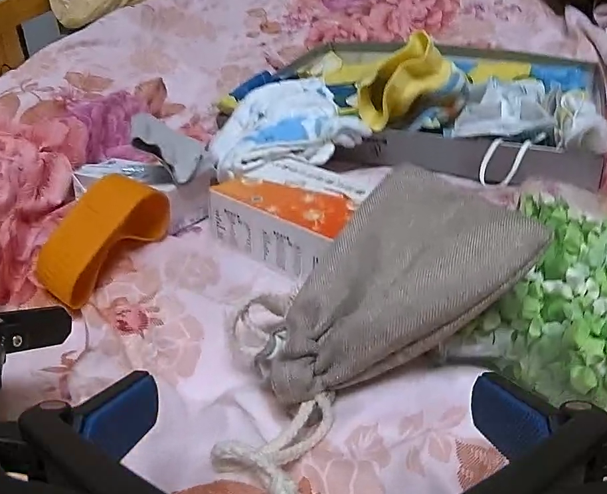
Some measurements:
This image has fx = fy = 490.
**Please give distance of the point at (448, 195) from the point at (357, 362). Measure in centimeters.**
It comes to 9.5 centimeters.

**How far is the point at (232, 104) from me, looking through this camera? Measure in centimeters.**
I'd say 46.3 centimeters.

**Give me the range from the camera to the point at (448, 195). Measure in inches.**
It's about 9.3 inches away.

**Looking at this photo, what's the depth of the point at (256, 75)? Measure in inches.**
The point at (256, 75) sits about 20.6 inches away.

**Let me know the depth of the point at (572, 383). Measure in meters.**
Roughly 0.189 meters.

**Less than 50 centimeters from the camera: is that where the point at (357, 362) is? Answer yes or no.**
yes

